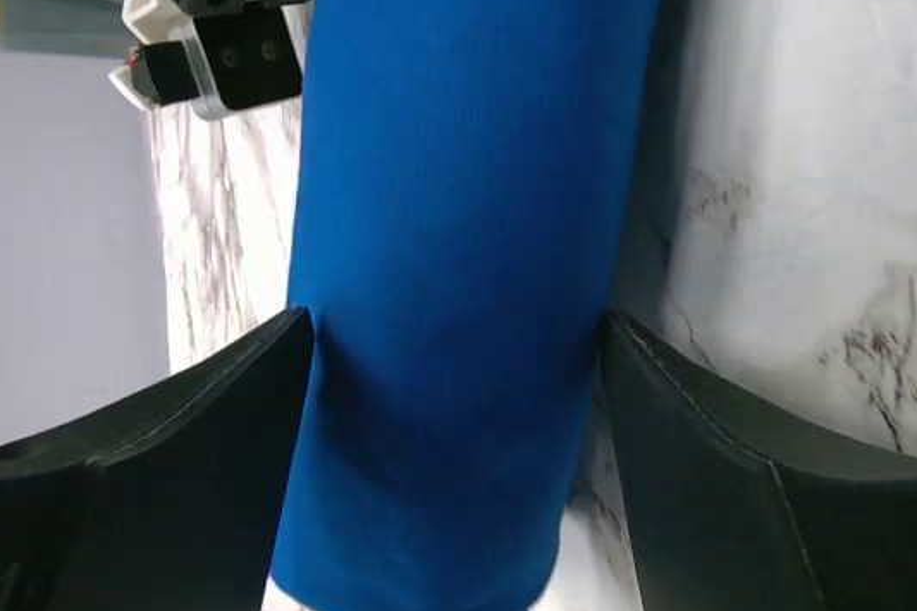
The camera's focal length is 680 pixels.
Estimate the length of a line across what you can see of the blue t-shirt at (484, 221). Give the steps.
Actual size ≈ 6.9 cm
Edge pixels: (300, 190), (617, 244)
Apparent size = sqrt((617 - 300)^2 + (244 - 190)^2) = 322 px
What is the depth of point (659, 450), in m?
0.101
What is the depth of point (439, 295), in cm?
13.0
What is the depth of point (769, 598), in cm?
6.4
